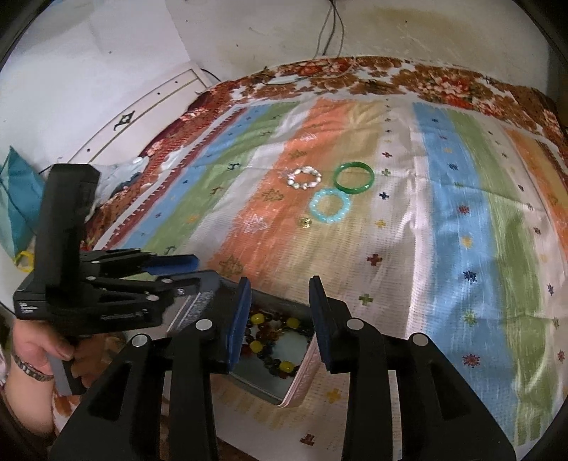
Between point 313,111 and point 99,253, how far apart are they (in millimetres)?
625

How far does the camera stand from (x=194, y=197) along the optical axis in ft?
1.494

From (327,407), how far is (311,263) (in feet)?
0.588

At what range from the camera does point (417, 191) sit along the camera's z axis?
303 mm

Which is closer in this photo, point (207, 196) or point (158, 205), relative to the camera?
point (207, 196)

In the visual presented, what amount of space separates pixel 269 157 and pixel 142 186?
0.442 metres

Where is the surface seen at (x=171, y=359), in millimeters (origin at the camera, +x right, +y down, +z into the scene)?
(-40, 46, 61)

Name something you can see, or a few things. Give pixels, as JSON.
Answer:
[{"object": "teal bag", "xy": [14, 198]}]

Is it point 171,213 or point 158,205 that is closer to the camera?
point 171,213

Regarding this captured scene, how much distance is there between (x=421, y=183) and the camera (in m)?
0.309

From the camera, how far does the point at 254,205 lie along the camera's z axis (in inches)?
15.13

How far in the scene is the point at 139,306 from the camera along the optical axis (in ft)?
0.325

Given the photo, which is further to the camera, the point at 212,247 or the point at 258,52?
the point at 258,52

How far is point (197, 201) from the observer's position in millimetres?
441

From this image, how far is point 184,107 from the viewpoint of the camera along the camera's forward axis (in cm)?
98.5

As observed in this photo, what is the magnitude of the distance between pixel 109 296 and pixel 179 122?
1.033 meters

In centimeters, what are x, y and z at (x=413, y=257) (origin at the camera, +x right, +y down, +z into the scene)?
(16.6, 3.2, 24.4)

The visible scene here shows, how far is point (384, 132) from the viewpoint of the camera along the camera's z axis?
1.408 feet
